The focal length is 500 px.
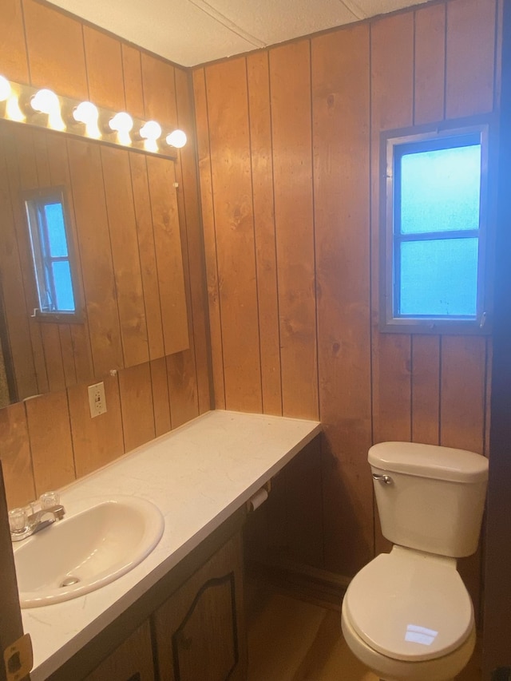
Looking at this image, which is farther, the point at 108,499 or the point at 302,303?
the point at 302,303

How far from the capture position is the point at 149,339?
188cm

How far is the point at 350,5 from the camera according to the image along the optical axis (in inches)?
63.6

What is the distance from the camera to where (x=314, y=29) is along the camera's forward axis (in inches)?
70.0

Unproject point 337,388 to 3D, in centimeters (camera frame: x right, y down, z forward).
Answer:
(33, 19, 199)

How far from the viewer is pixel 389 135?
1749 mm

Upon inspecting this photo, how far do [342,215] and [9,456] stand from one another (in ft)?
4.55

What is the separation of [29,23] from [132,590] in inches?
61.1

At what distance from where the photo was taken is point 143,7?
1.55 metres

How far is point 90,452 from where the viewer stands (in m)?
1.69

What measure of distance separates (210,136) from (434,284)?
1.10 meters

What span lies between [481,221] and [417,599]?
1217mm

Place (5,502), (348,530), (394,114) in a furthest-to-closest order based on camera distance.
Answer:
1. (348,530)
2. (394,114)
3. (5,502)

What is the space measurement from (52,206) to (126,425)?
802 mm

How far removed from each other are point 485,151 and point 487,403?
85cm

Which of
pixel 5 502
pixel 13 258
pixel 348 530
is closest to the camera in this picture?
pixel 5 502

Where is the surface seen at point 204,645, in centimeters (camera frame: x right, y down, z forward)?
(-15, 87, 141)

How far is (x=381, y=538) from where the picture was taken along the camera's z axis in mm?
2008

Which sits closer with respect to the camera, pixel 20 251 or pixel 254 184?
pixel 20 251

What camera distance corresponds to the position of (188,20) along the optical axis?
65.0 inches

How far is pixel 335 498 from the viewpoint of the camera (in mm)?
2066

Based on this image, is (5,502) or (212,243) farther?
(212,243)

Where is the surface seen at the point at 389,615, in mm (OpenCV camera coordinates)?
(389, 802, 1444)
